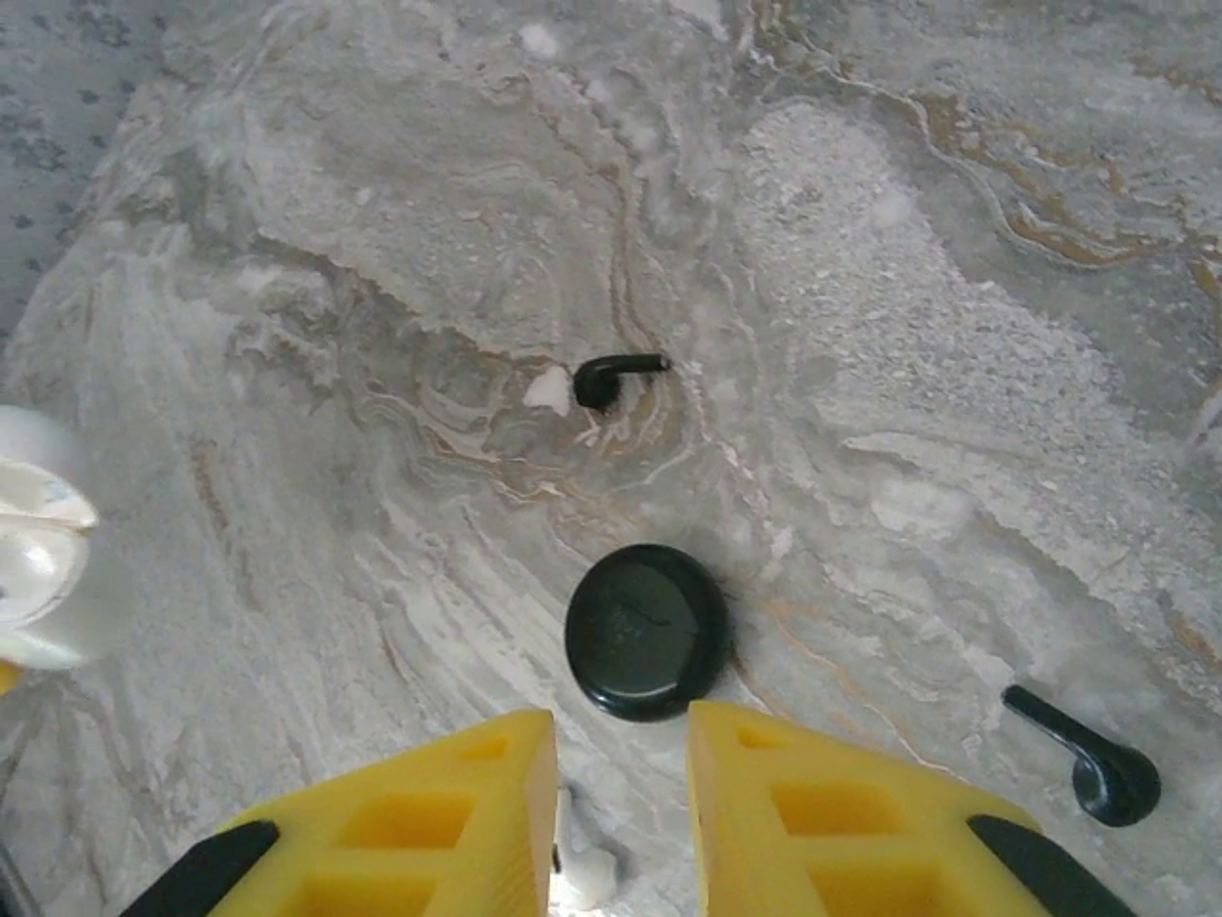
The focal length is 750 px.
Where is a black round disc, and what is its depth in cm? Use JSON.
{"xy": [646, 631], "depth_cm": 20.2}
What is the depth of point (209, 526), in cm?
35.6
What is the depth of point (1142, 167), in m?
0.192
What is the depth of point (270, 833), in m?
0.063
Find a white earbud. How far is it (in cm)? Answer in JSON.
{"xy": [585, 874], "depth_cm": 21.0}
